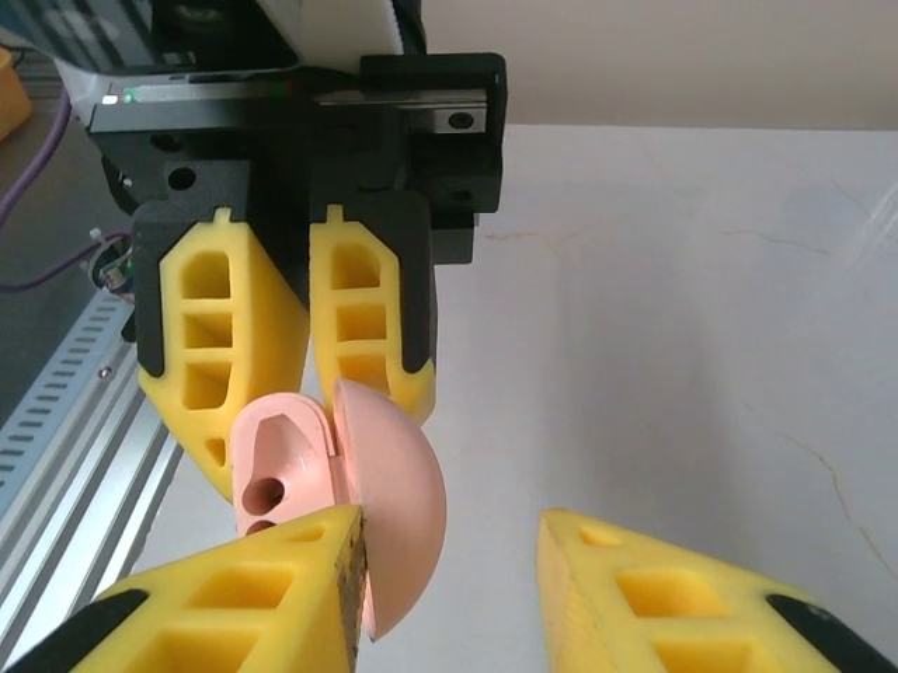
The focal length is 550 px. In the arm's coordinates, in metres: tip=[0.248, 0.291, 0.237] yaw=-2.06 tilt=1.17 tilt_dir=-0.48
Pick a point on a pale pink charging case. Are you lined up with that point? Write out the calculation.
Pale pink charging case: pixel (281, 468)
Spot straight below the gripper: (454, 539)
Offset right in the image ≈ -0.036 m
Offset up in the image ≈ 0.016 m
Image right, in the arm's axes = (cos(yaw), sin(yaw)) = (cos(-2.06), sin(-2.06)) = (-0.470, -0.883)
Image up, in the arm's axes = (-sin(yaw), cos(yaw)) = (0.883, -0.470)
Move = offset right · image right + offset up · image up = -0.036 · (-0.470, -0.883) + 0.016 · (0.883, -0.470) = (0.031, 0.024) m
New position = tip + move = (0.248, 0.291) + (0.031, 0.024) = (0.279, 0.315) m
Distance to move = √(0.031² + 0.024²) = 0.039 m
Lined up (within 0.02 m)? 0.039 ≥ 0.02, so no
